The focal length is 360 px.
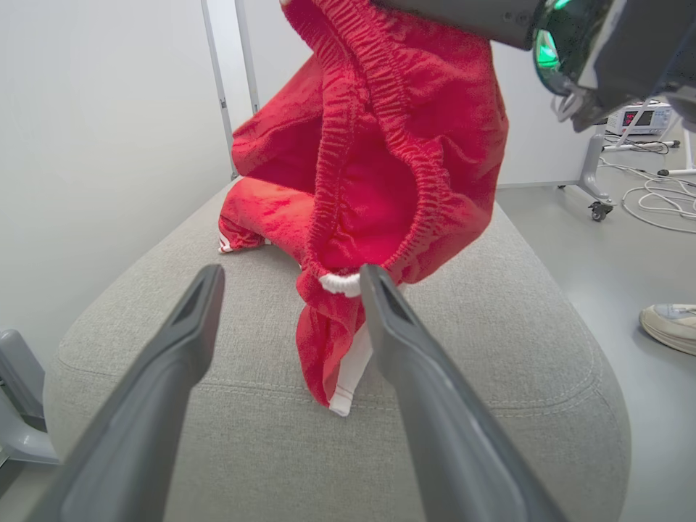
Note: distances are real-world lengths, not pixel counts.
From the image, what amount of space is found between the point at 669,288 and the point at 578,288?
0.702ft

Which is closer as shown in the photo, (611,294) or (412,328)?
(412,328)

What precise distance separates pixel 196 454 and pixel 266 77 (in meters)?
1.279

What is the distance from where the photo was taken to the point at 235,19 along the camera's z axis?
3.726 feet

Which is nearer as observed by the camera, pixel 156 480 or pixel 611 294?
pixel 156 480

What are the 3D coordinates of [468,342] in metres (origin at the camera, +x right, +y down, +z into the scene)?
(0.095, 0.064, 0.293)

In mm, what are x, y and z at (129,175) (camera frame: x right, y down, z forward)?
(-531, -210, 791)

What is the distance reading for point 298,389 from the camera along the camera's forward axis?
277mm

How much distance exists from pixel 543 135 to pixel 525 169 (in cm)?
12.8

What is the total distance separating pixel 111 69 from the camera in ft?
2.345

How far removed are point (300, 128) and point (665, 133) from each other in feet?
7.984

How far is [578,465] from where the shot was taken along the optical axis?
0.850ft

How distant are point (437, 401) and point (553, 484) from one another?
0.871 ft

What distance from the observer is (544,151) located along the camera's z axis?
132.2 cm

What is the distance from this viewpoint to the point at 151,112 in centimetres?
86.2

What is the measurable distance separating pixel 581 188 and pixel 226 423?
4.846 ft

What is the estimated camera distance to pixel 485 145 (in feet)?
0.552

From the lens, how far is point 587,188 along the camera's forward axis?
1318mm

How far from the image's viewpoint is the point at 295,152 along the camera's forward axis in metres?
0.200

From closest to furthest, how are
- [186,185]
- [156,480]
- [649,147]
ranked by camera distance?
[156,480]
[186,185]
[649,147]

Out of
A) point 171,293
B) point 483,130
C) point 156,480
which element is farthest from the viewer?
point 171,293

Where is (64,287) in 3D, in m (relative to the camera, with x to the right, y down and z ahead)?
(-0.549, 0.053, 0.614)

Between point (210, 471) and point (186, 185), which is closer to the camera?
point (210, 471)
